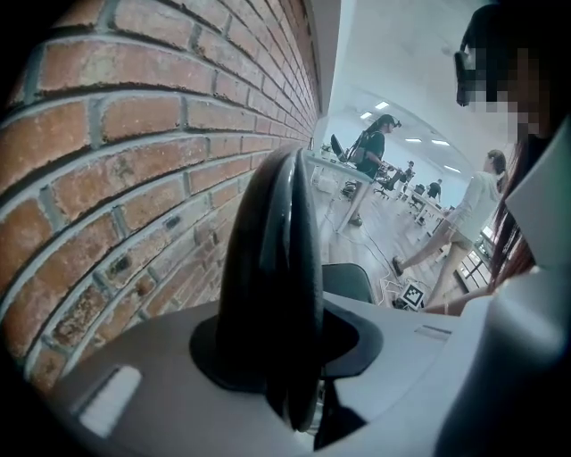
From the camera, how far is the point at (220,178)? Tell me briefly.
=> The range from the camera to the point at (220,178) is 28.4cm.
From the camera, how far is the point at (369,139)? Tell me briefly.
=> The range from the camera to the point at (369,139) is 127.7cm.
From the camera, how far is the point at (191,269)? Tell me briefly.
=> The range from the camera to the point at (191,269) is 27.4cm.
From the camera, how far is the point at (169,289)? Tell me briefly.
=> The range from the camera to the point at (169,289) is 21.2cm.
